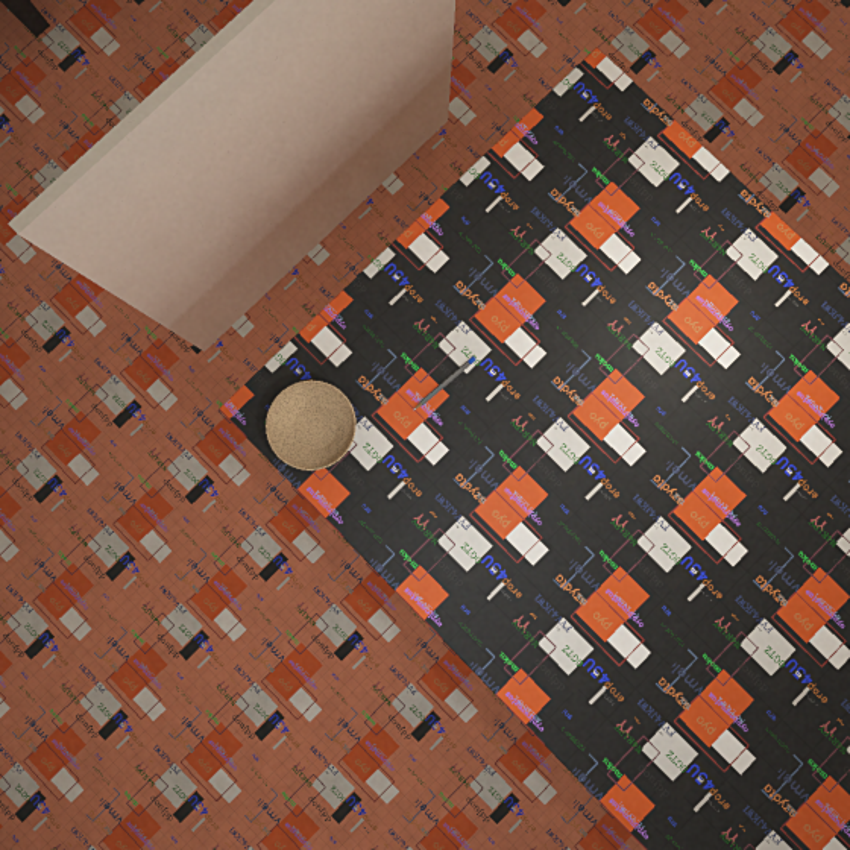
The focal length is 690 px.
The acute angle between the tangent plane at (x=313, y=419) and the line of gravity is 90 degrees.
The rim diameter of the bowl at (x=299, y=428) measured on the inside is 12.3 cm.
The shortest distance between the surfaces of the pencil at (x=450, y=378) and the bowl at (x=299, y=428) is 8.6 cm.
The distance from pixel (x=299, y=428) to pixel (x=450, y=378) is 22.9 cm.
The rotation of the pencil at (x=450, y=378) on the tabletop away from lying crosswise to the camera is 41 degrees.
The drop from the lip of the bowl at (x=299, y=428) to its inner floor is 3.2 cm.
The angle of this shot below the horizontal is 85 degrees.
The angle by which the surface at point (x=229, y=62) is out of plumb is 0 degrees.
